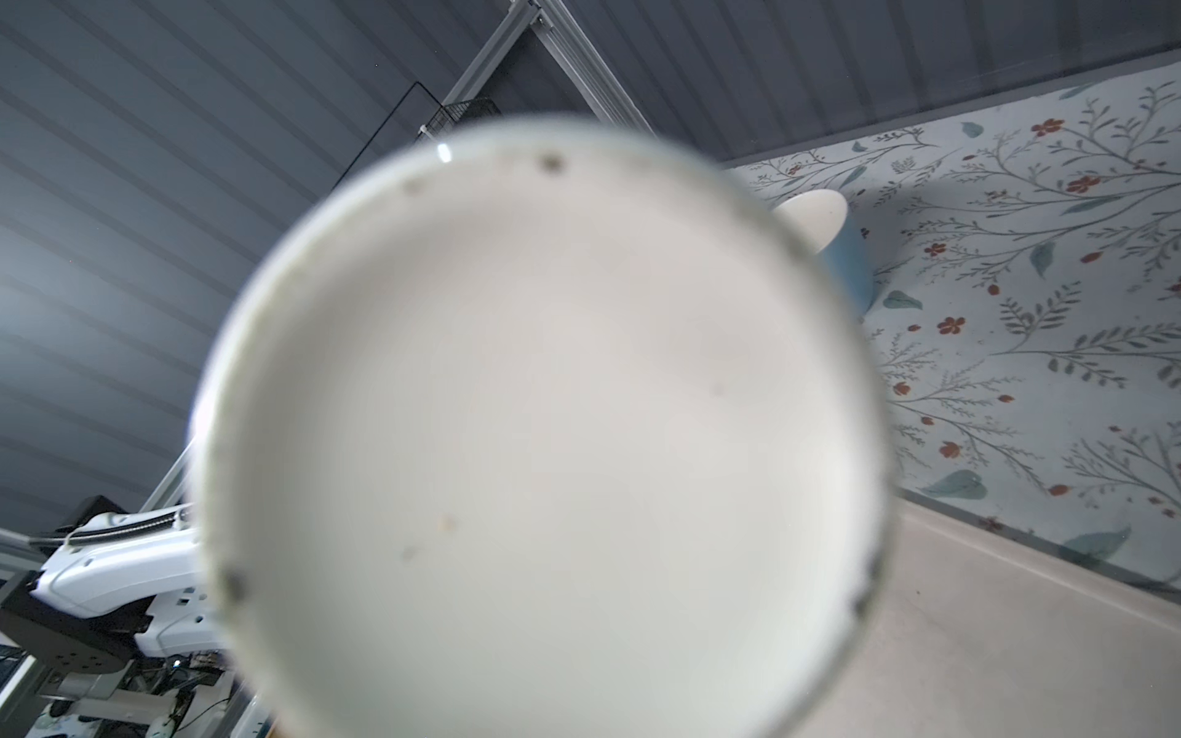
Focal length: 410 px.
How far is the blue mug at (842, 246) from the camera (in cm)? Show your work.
Physical span ≈ 9.9 cm
Endpoints: (800, 194), (873, 284)
Span in the image = √((873 − 800)² + (284 − 194)²) = 116 px
Depth = focal length × physical span ÷ span in the image = 410 × 9.9 ÷ 116 = 35.0 cm
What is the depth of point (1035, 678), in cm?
21.4
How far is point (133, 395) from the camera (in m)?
0.556
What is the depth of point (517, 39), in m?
0.666
